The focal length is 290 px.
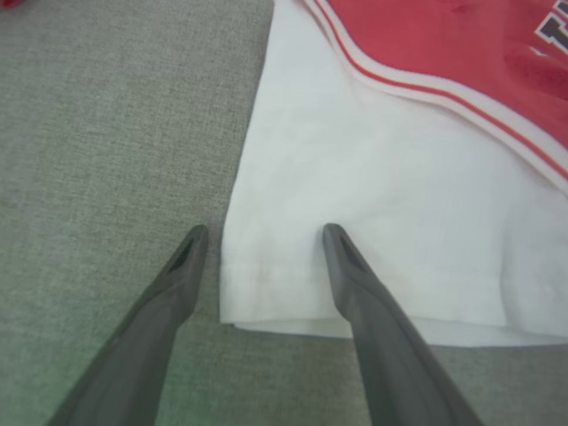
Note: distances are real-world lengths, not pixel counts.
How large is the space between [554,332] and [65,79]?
22.2 centimetres

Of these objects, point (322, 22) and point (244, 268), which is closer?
point (244, 268)

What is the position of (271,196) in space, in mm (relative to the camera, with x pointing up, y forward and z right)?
(6, 113, -5)

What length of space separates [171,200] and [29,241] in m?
0.049

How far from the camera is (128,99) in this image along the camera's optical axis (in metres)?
0.117

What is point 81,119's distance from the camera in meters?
0.109

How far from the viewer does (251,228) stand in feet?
0.352

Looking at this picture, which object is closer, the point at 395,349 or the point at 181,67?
the point at 395,349

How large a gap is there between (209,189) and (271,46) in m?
0.076

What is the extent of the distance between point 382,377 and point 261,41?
151 mm

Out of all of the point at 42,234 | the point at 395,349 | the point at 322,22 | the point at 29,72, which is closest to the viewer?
the point at 395,349

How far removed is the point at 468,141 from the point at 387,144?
1.51 inches

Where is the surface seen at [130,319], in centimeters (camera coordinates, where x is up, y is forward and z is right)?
(-2.6, 6.6, -3.7)

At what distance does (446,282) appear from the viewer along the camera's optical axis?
0.112 metres

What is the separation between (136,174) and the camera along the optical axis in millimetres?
105

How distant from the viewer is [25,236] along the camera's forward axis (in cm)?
9.0

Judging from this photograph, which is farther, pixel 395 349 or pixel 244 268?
pixel 244 268

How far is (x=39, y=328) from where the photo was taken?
82 mm

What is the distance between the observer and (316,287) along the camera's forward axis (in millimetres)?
104

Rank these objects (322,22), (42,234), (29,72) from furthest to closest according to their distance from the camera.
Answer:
(322,22), (29,72), (42,234)

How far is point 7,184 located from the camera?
0.094 m

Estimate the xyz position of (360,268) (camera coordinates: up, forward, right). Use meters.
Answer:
(-0.017, 0.089, 0.024)

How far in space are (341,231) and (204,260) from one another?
0.160ft
